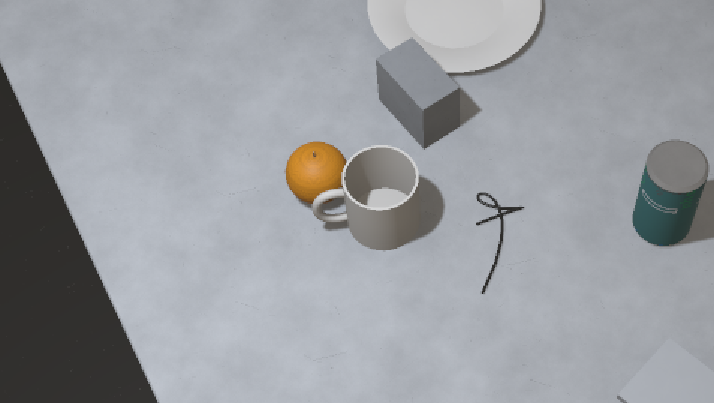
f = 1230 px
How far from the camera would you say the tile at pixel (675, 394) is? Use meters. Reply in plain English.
Close to 1.26 m.
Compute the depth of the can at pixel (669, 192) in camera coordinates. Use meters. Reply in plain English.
About 1.27 m.
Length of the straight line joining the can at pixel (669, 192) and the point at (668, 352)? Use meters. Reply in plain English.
~0.17 m
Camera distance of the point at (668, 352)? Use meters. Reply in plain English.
Looks like 1.29 m.
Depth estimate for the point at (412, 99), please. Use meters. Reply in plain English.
Estimated at 1.39 m.
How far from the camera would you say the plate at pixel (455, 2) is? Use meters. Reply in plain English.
It's 1.56 m away.
